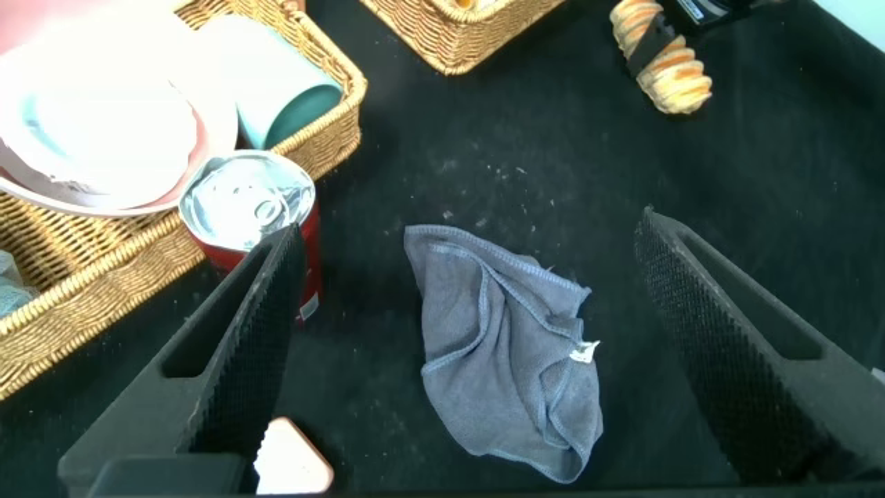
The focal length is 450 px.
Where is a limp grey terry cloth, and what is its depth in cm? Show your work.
Location: (512, 381)
Opposite edges: (426, 360), (591, 344)
Size in pixels = √((591 − 426)² + (360 − 344)²) = 166 px
True size ≈ 11.9 cm
Distance from the camera = focal length × true size / size in pixels = 450 × 11.9 / 166 = 32.3 cm
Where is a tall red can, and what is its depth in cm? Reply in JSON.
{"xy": [250, 192], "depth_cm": 20.1}
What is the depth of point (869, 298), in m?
0.434
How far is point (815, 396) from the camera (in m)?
0.066
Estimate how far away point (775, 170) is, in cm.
47.5
